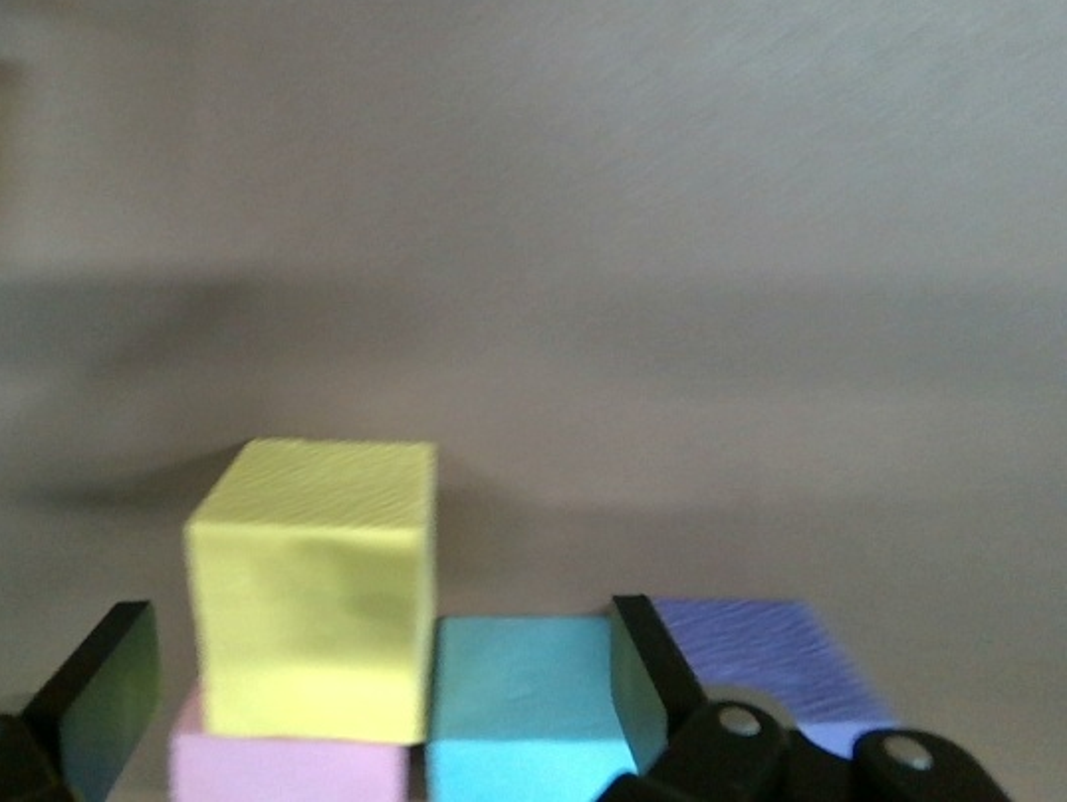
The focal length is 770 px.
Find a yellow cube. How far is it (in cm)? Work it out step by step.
Pixel: (318, 612)
Endpoints: (304, 736), (313, 441)
Size in pixels = sqrt((313 - 304)^2 + (736 - 441)^2) = 295 px
Actual size ≈ 8.4 cm
Depth = focal length * actual size / size in pixels = 770 * 8.4 / 295 = 21.9 cm
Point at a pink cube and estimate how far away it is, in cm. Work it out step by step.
Pixel: (284, 773)
Endpoints: (171, 745), (389, 745)
Size in pixels = 389 - 171 = 218 px
Actual size ≈ 6.1 cm
Depth = focal length * actual size / size in pixels = 770 * 6.1 / 218 = 21.5 cm
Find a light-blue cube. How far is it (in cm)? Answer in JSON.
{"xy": [522, 713], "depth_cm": 21.7}
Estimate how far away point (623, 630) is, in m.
0.136
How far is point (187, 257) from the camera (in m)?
0.242
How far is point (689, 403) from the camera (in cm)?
24.4
